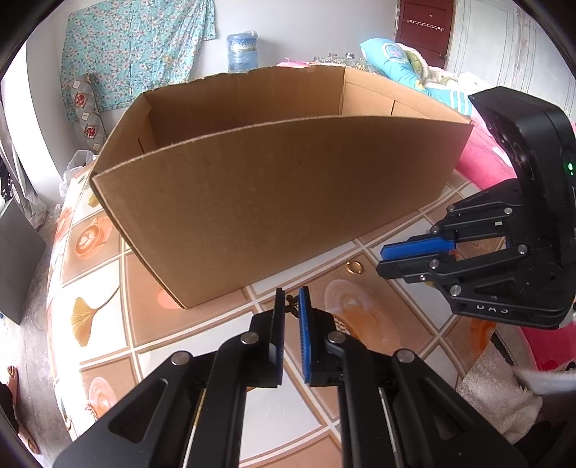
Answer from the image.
[INFO] more remote of pixel (286, 141) and the table at pixel (108, 288): The table at pixel (108, 288)
[INFO] camera-to-pixel (129, 119) distance: 111 mm
[INFO] camera-to-large cardboard box at pixel (274, 202) distance: 105 mm
[INFO] camera-nearest of pixel (287, 100) and pixel (234, 171): Pixel (234, 171)
